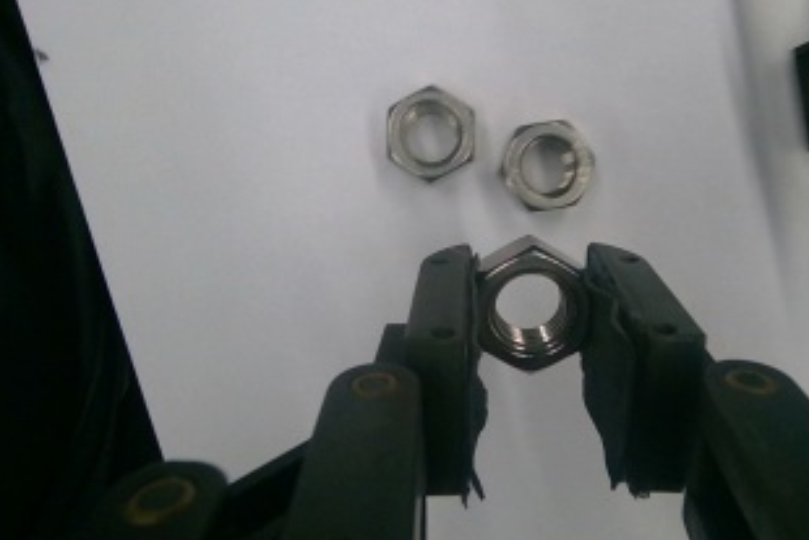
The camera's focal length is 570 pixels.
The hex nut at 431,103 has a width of 2 centimeters.
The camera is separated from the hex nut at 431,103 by 14 centimeters.
